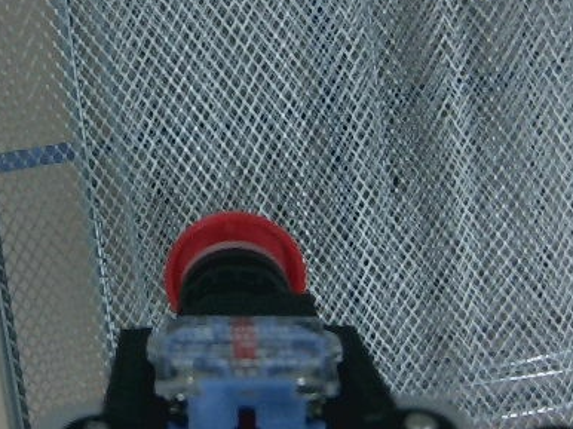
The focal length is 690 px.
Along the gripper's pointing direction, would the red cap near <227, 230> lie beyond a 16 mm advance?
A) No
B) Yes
B)

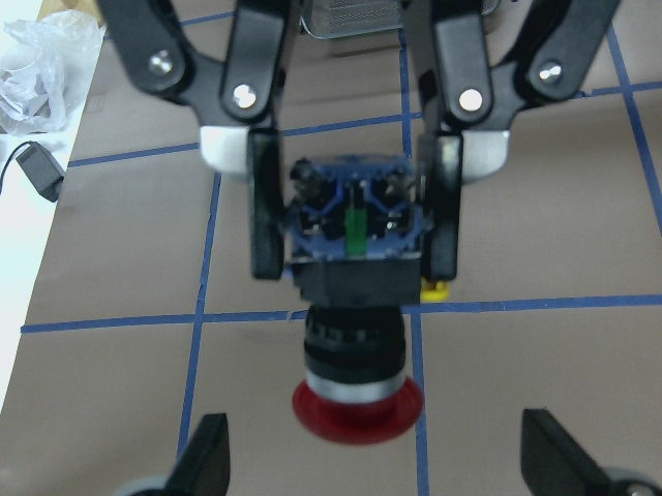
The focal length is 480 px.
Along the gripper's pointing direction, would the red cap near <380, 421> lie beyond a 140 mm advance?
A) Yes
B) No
B)

